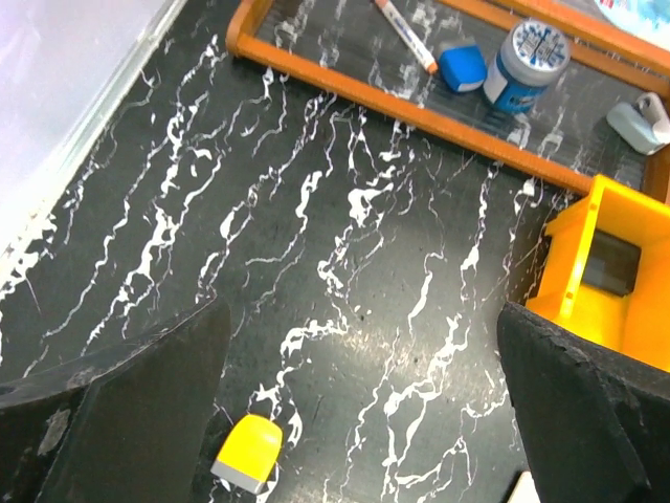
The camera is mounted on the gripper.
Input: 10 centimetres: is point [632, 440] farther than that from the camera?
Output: Nope
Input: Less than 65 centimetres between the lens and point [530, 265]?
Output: Yep
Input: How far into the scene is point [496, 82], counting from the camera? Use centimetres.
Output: 45.5
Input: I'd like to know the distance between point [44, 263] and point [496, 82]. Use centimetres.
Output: 46.2
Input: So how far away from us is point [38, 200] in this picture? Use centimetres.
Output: 42.7
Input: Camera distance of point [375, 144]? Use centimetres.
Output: 47.5
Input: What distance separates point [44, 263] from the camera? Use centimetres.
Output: 41.3
